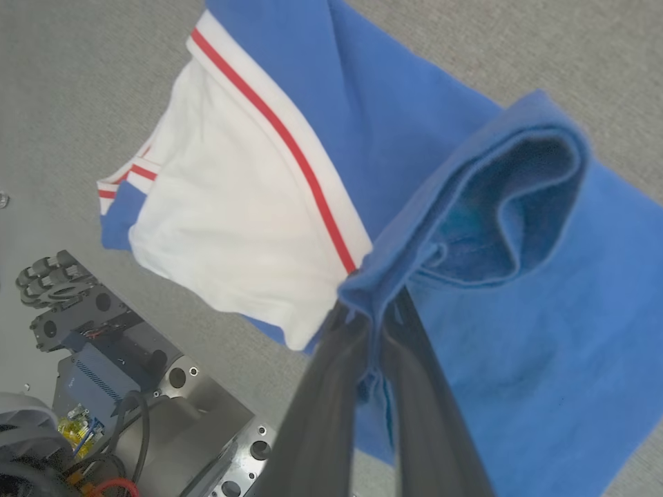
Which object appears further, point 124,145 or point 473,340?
point 124,145

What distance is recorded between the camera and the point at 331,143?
16.6cm

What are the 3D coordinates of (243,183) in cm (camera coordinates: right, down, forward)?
(-4.5, -3.3, 17.9)

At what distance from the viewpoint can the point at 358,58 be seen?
152mm

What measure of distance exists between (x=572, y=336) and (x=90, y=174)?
280mm

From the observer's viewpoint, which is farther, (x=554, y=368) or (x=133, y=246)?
(x=133, y=246)

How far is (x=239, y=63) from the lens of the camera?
16.3cm

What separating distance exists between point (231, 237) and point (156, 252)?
47 millimetres

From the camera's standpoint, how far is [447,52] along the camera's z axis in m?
0.152

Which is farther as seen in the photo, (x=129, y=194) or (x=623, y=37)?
(x=129, y=194)

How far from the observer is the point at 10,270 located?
82.4cm

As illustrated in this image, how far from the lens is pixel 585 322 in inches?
5.87

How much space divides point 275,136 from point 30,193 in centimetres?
17.9

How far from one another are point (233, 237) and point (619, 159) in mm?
186

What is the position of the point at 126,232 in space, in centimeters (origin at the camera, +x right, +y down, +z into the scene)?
(-12.1, -0.9, 20.9)

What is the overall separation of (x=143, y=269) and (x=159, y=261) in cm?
3.5

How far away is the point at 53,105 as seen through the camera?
21.6cm

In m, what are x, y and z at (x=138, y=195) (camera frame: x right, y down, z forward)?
(-0.108, -0.030, 0.199)

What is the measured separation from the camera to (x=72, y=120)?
21.3 centimetres

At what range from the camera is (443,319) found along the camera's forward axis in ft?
0.533

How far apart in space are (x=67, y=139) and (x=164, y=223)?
92 millimetres
